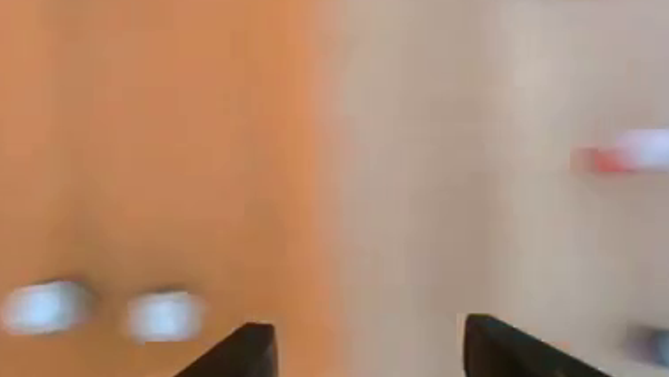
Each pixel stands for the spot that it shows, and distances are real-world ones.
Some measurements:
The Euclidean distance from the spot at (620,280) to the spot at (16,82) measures 29 centimeters.
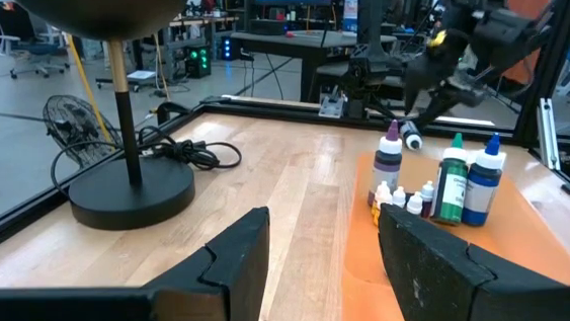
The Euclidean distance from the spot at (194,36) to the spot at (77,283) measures 457 centimeters.
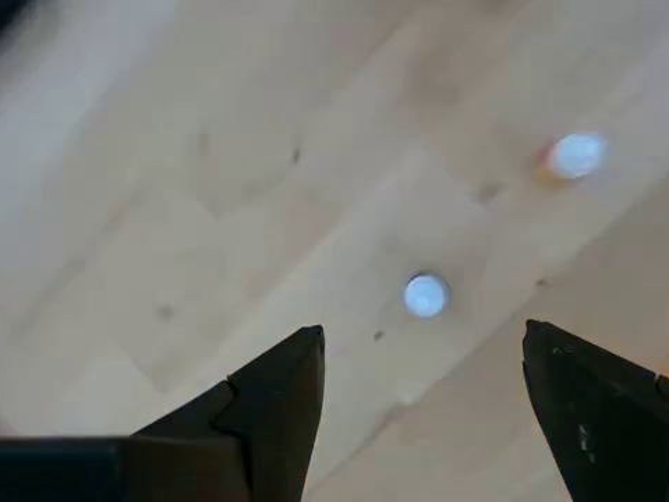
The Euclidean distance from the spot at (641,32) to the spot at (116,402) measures 33 centimeters.
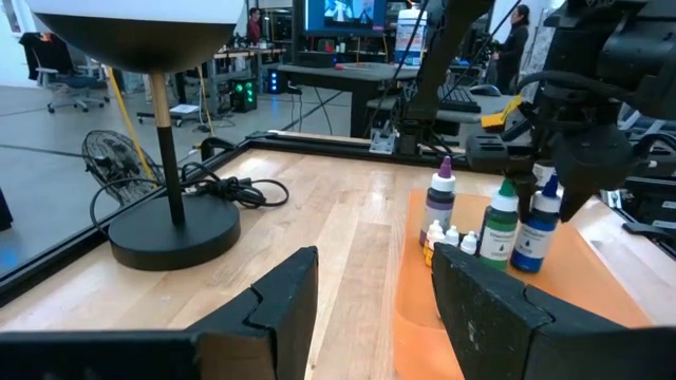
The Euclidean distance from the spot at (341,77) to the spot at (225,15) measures 92 centimeters.
